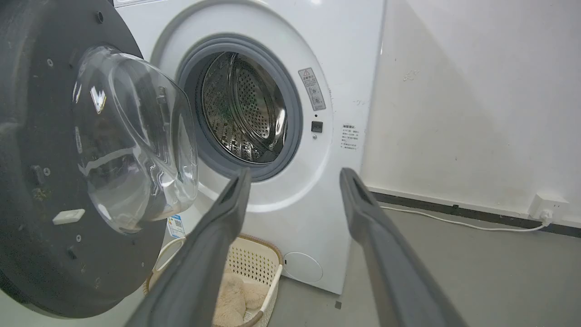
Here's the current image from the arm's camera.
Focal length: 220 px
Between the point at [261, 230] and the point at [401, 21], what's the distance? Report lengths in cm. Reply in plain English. The straight-line distance between the point at [261, 230] and the point at [401, 21] is 81.7 centimetres.
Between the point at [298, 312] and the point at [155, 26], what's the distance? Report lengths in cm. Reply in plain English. The straight-line distance between the point at [298, 312] and the point at [155, 26] is 77.4 centimetres.
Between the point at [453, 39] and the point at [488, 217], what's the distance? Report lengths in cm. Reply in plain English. The straight-line distance between the point at [453, 39] and the point at [488, 217] is 69.5 centimetres.
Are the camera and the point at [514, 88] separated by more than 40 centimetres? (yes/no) Yes.
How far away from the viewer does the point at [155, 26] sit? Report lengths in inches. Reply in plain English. The camera is separated from the point at [155, 26] by 19.0 inches.
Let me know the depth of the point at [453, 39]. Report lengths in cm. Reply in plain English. From where the picture was taken, the point at [453, 39] is about 71.0 centimetres away.
